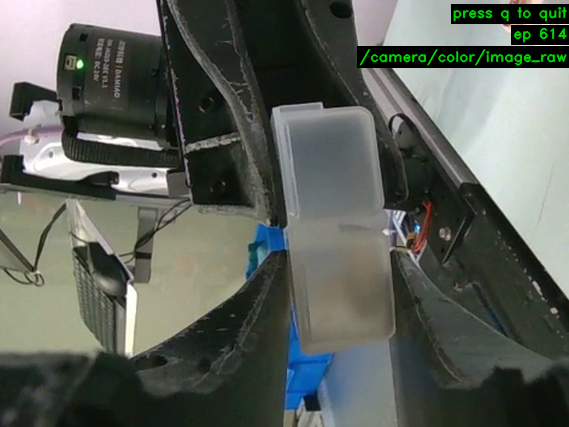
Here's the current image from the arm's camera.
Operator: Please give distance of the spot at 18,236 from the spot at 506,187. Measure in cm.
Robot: 78.7
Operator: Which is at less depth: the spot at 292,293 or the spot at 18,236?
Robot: spot at 292,293
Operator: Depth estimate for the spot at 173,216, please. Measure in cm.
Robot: 92.9
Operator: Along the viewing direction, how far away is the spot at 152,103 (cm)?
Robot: 26.8
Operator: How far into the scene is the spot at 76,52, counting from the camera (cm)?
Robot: 26.3
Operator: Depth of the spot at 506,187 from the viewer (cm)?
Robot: 45.1
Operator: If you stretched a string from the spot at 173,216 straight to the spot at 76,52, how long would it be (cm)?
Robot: 67.7
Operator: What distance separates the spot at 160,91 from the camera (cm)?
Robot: 26.6
